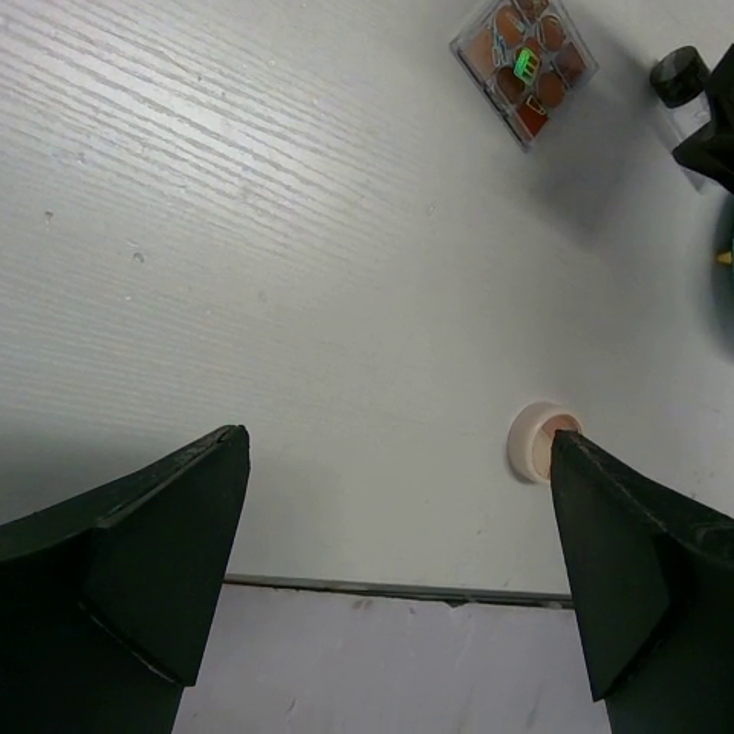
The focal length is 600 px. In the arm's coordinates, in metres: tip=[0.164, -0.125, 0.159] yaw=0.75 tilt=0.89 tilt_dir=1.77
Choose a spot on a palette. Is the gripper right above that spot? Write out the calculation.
Palette: at (523, 52)
Where the gripper would land: (229, 365)
Offset right in the picture ≈ 0.158 m
Offset up in the picture ≈ 0.159 m
Picture right, in the arm's axes = (cos(yaw), sin(yaw)) = (cos(0.75), sin(0.75)) = (0.732, 0.682)
Picture up, in the arm's axes = (-sin(yaw), cos(yaw)) = (-0.682, 0.732)
Move = offset right × picture right + offset up × picture up = 0.158 × (0.732, 0.682) + 0.159 × (-0.682, 0.732) = (0.007, 0.224) m
New position = tip + move = (0.164, -0.125) + (0.007, 0.224) = (0.171, 0.099) m
Length of the move = √(0.007² + 0.224²) = 0.224 m
Lined up (within 0.02 m)? 0.224 ≥ 0.02, so no
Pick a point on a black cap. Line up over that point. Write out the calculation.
Black cap: at (679, 77)
Where the gripper would land: (229, 365)
Offset right in the picture ≈ 0.260 m
Offset up in the picture ≈ 0.158 m
Picture right, in the arm's axes = (cos(yaw), sin(yaw)) = (cos(0.75), sin(0.75)) = (0.732, 0.682)
Picture up, in the arm's axes = (-sin(yaw), cos(yaw)) = (-0.682, 0.732)
Move = offset right × picture right + offset up × picture up = 0.260 × (0.732, 0.682) + 0.158 × (-0.682, 0.732) = (0.083, 0.293) m
New position = tip + move = (0.164, -0.125) + (0.083, 0.293) = (0.247, 0.168) m
Length of the move = √(0.083² + 0.293²) = 0.305 m
Lined up before the move (within 0.02 m)? 0.305 ≥ 0.02, so no
